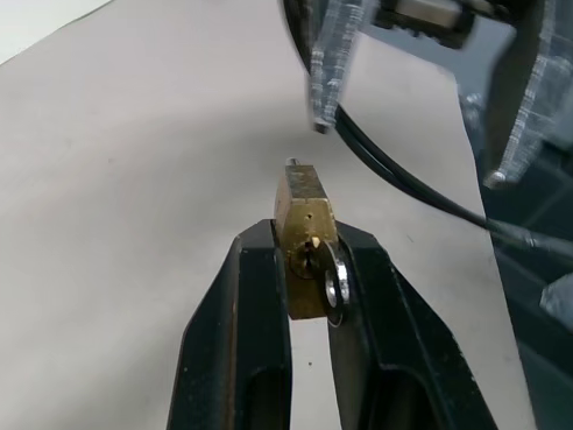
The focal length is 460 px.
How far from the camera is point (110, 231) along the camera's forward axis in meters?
0.236

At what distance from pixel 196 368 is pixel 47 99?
28.9 centimetres

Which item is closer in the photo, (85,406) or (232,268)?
(232,268)

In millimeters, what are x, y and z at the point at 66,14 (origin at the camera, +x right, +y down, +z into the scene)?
(-188, -173, 377)

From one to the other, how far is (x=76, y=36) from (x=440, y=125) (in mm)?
353

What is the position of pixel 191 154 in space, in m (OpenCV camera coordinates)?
(-0.063, -0.041, 0.303)

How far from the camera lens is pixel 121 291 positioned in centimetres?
21.3

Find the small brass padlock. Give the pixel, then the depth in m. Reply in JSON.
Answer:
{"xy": [302, 217], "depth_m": 0.085}

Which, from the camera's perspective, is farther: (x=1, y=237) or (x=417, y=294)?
(x=1, y=237)

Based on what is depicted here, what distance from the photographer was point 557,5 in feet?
0.373

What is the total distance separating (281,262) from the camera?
0.078 meters

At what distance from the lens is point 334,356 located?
0.078 meters

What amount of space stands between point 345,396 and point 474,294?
25.2 cm

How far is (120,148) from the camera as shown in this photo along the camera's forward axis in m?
0.284

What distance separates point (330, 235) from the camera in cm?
8.7

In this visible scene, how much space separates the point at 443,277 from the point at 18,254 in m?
0.243

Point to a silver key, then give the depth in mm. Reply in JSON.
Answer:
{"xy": [335, 279], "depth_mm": 78}

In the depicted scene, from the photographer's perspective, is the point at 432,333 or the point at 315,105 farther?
the point at 315,105

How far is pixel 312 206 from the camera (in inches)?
3.39
